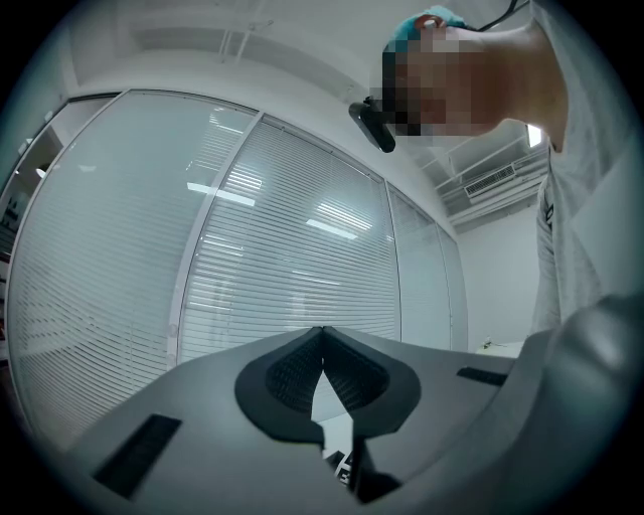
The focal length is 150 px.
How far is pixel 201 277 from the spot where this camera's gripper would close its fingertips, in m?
0.516

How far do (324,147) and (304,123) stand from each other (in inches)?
9.02

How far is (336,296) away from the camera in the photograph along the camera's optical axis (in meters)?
0.681

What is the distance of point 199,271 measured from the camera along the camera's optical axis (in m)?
0.424

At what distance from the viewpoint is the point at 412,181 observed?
166.2 centimetres

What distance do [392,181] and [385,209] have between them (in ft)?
1.504

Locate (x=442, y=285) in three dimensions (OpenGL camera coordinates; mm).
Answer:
(1300, -311, -1393)

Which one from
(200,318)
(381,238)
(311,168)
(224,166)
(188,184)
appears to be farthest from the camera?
(381,238)

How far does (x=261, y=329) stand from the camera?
488 millimetres

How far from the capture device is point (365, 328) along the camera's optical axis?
0.717 metres

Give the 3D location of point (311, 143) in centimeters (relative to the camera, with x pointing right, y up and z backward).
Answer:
(-7.6, 75.9, -87.5)

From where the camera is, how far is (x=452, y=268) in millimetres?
1776

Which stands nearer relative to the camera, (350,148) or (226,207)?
(226,207)

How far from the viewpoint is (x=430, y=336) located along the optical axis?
1.030 meters

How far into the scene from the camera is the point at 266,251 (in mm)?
567

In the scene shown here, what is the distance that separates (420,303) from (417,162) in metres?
2.422

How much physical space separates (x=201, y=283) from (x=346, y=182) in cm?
95.4

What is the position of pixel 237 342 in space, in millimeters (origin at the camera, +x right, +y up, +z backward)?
(-287, -292, -436)

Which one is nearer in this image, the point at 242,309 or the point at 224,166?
the point at 242,309

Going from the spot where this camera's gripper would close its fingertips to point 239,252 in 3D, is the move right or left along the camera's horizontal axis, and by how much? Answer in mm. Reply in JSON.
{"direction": "left", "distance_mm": 310}

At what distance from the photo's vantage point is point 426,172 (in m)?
2.260

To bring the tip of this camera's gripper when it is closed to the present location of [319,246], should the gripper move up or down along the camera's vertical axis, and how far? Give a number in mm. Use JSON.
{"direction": "up", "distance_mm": 99}

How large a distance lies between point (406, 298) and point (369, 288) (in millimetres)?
358

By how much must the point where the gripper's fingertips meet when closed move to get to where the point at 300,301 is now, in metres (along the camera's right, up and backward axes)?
(-0.098, -0.126, -0.480)

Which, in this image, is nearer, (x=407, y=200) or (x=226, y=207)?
(x=226, y=207)

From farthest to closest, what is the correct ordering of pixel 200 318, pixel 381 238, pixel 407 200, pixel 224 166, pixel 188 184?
pixel 407 200 → pixel 381 238 → pixel 224 166 → pixel 188 184 → pixel 200 318

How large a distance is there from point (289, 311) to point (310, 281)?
6.00 inches
